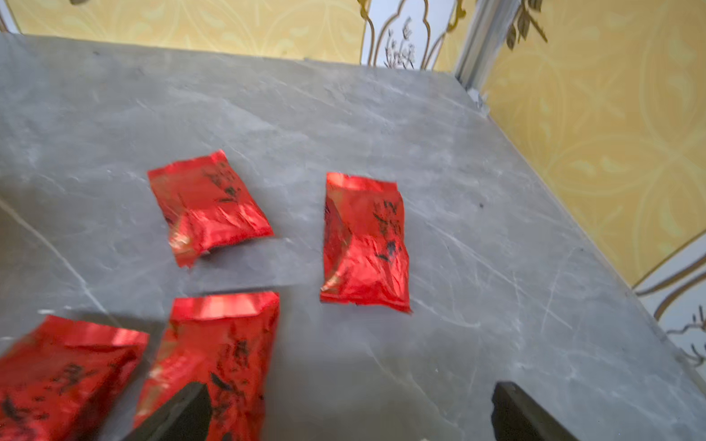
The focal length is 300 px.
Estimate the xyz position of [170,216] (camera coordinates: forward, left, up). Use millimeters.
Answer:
(173, 105, 2)

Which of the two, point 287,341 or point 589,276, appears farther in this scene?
point 589,276

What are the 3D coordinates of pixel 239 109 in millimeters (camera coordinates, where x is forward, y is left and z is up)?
(305, 114, 105)

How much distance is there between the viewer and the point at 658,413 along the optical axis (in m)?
0.181

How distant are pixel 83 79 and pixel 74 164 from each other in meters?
0.130

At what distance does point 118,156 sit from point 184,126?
0.059 meters

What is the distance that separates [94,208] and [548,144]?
0.443 meters

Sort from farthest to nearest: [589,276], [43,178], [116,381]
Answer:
[589,276] → [43,178] → [116,381]

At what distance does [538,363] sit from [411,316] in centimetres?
8.0

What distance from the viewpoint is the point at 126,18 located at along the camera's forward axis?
380mm

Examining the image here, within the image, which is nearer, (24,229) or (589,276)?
(24,229)

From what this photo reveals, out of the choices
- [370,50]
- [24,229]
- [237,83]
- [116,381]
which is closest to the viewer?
[116,381]

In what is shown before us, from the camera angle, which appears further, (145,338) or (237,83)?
(237,83)

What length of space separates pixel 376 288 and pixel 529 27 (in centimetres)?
40.7

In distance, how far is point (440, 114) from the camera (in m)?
0.376

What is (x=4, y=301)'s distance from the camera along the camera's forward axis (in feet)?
0.493

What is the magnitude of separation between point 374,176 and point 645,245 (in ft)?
0.813

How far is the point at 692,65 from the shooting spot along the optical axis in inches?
9.81

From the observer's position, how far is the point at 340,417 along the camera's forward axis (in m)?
0.147

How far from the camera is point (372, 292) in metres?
0.177

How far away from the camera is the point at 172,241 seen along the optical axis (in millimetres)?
165

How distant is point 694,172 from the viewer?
24.7 cm

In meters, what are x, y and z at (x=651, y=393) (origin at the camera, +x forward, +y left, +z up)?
(0.188, -0.183, -0.099)
